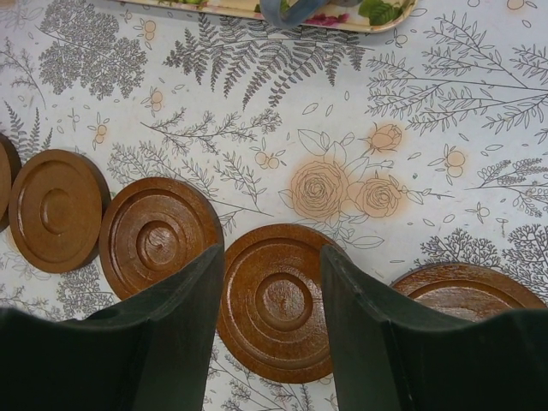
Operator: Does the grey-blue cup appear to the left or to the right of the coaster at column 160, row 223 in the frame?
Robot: right
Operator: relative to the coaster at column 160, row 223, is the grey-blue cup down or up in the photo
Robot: up
